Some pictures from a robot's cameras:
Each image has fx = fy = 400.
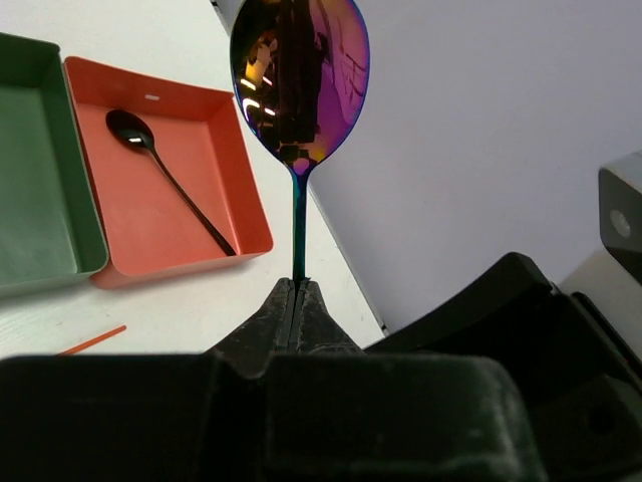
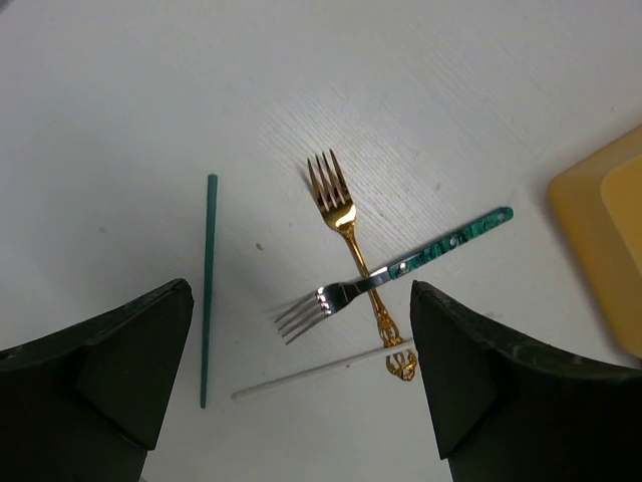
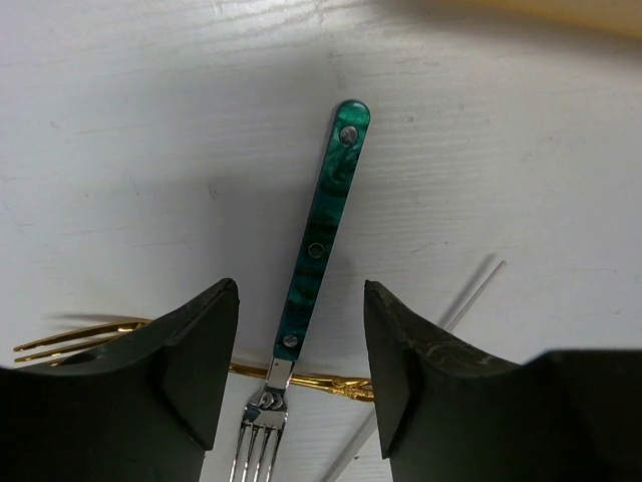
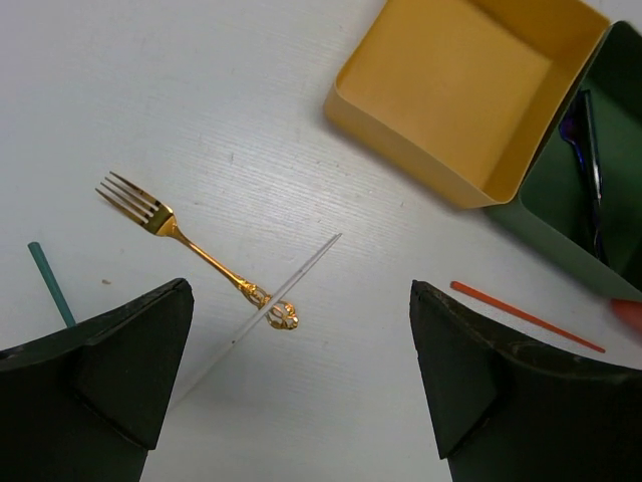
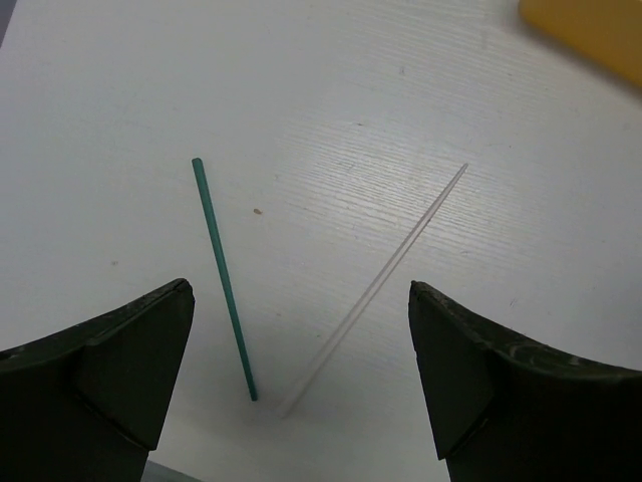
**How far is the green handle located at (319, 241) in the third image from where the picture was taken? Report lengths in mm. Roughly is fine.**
About 157 mm

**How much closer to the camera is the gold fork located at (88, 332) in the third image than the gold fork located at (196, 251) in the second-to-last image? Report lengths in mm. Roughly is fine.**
163 mm

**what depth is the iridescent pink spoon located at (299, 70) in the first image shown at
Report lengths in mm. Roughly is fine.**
About 106 mm

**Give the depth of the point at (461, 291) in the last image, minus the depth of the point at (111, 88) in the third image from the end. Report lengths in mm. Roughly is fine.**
149 mm

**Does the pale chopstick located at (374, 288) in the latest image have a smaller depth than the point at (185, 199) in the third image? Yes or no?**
No

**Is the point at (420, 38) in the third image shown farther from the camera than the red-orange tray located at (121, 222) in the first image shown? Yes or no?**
No

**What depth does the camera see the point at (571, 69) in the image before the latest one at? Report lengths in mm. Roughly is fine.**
About 361 mm

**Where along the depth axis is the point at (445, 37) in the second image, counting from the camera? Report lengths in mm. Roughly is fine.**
About 310 mm

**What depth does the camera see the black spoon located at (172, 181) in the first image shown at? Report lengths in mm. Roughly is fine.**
About 442 mm

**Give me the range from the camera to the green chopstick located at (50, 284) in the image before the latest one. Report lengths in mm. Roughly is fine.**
About 326 mm

